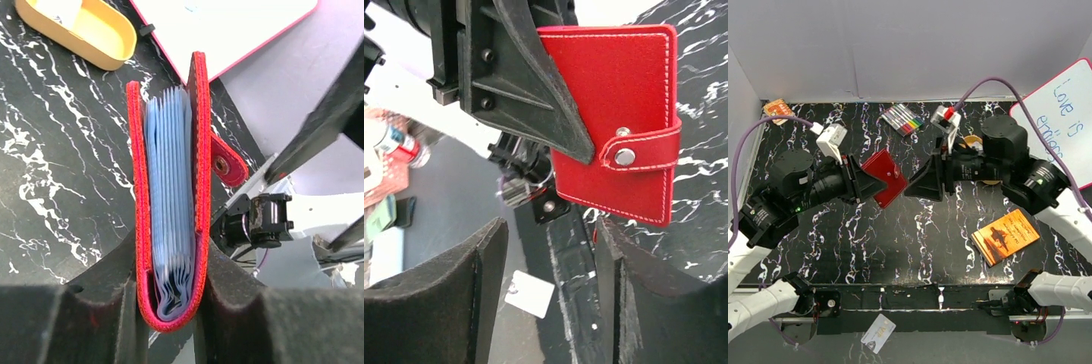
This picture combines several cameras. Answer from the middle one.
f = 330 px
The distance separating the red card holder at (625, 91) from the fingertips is 7 centimetres.
